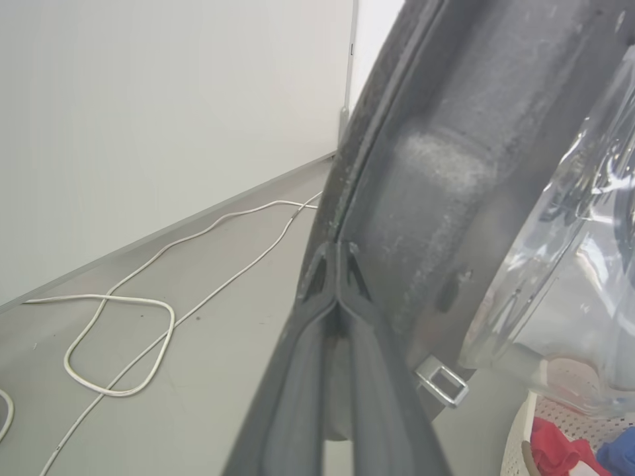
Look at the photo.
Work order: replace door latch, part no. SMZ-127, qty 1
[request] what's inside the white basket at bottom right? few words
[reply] red and blue cloth-like items
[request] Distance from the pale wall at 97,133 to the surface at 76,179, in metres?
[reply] 0.107 meters
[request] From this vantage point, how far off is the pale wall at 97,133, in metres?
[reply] 0.698 meters
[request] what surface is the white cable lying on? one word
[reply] floor
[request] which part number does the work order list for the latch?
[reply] The latch is listed as part number SMZ-127.
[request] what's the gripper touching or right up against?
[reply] edge of a curved grey part
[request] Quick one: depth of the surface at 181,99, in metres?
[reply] 0.788 meters
